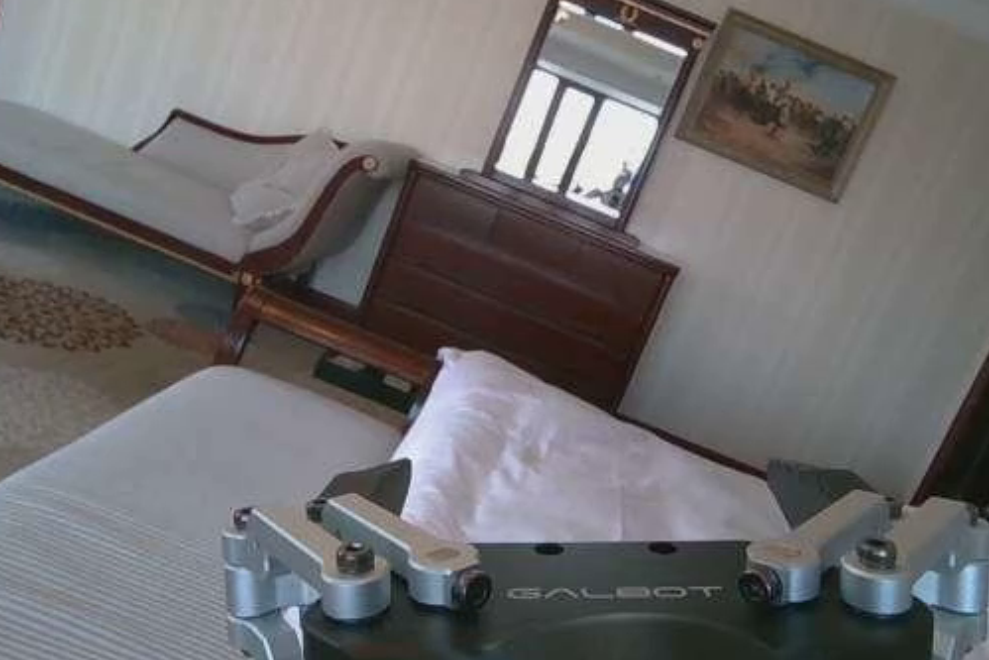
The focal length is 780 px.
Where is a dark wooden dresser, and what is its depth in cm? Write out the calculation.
Pixel: (480, 270)
Opposite edges: (386, 238), (644, 341)
Size in the image = sqrt((644 - 386)**2 + (341 - 238)**2) = 278 px
True size ~ 111.8 cm
Depth = focal length * true size / size in the image = 780 * 111.8 / 278 = 313.7 cm
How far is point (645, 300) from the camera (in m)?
3.15
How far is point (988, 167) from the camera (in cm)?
346.3
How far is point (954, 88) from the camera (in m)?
3.41
